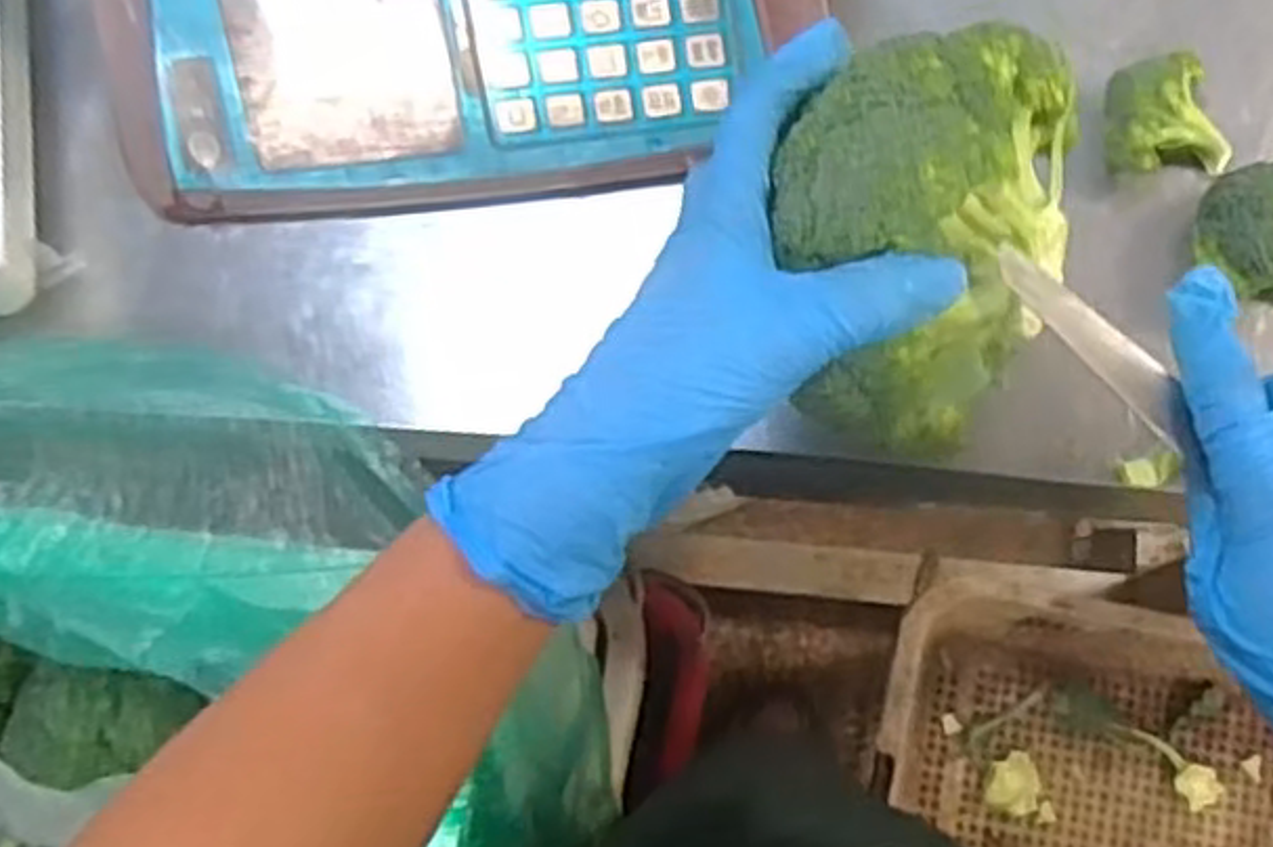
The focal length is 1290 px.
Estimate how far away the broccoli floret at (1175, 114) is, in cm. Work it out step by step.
Endpoints: (1104, 148), (1232, 148)
Real size ≈ 5.8 cm
Size in the image = 1232 − 1104 = 128 px
Distance = focal length × real size / size in the image = 1290 × 5.8 / 128 = 58.5 cm
